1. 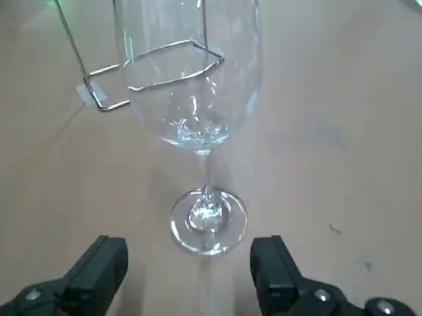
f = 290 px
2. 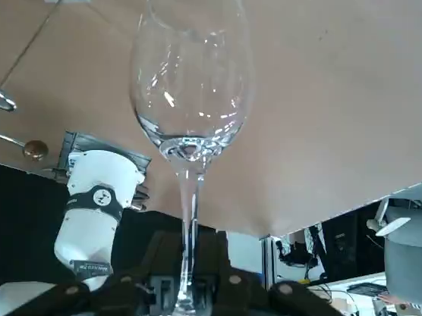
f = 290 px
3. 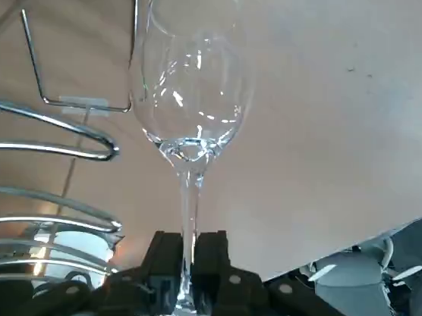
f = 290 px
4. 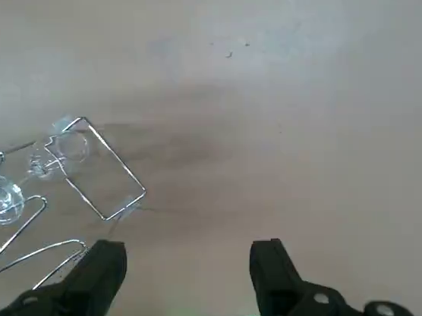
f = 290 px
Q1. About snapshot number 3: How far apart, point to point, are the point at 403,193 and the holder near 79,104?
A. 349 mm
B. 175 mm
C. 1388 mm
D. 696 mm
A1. D. 696 mm

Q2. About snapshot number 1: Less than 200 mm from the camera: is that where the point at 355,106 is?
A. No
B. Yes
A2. A. No

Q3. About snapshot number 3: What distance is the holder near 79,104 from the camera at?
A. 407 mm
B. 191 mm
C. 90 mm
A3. A. 407 mm

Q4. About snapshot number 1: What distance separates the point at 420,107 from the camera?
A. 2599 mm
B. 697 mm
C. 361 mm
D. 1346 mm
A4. C. 361 mm

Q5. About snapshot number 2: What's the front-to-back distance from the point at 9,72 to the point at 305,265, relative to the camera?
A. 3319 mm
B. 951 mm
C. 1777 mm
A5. C. 1777 mm

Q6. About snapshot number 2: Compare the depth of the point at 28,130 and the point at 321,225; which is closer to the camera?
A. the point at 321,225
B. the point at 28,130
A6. B. the point at 28,130

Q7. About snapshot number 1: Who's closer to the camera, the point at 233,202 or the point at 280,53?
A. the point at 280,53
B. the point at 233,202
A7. B. the point at 233,202

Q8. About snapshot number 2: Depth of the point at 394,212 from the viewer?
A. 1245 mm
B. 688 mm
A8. A. 1245 mm

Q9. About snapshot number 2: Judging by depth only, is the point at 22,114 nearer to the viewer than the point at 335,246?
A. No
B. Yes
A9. B. Yes

